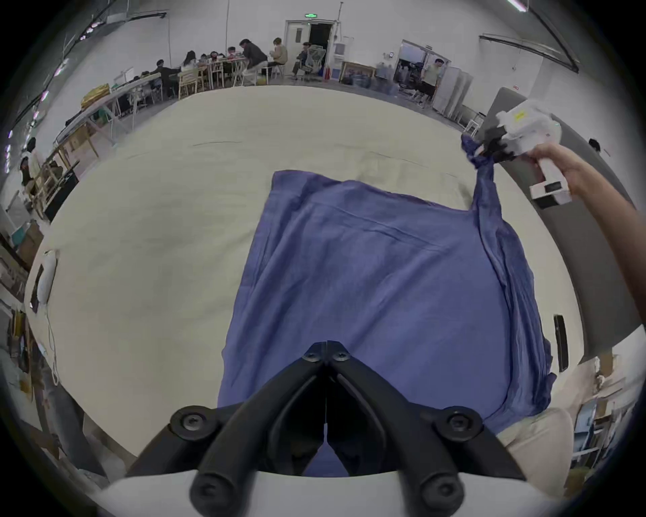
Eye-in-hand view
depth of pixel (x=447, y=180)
The depth is 38.2 cm.
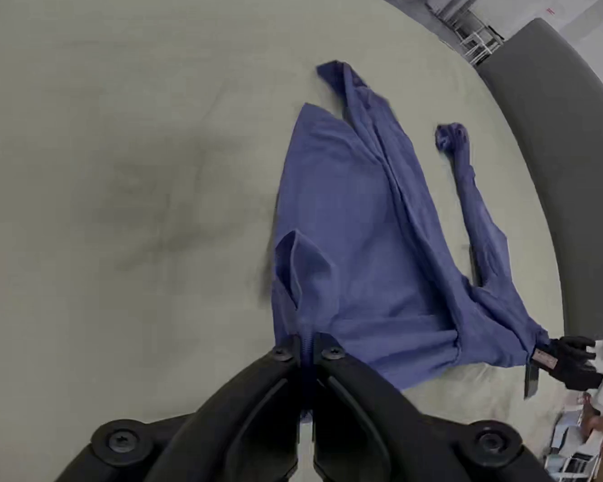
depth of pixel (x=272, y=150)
The depth is 26.4 cm.
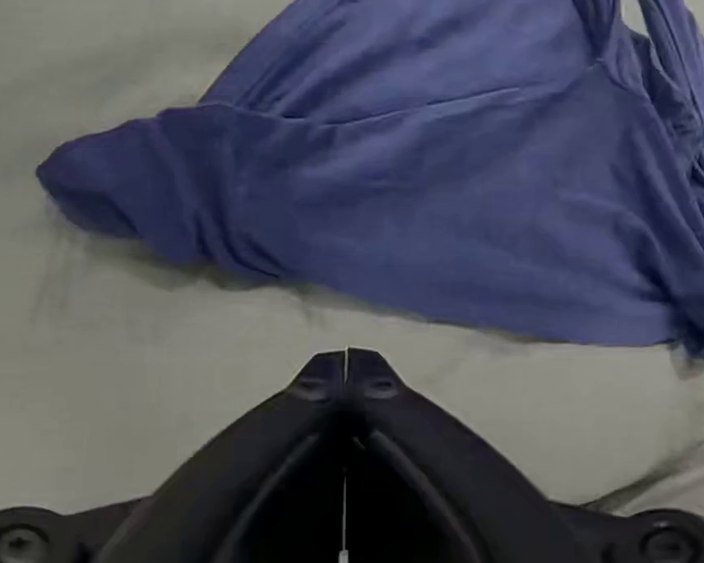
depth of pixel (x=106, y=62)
The depth is 18.3 cm.
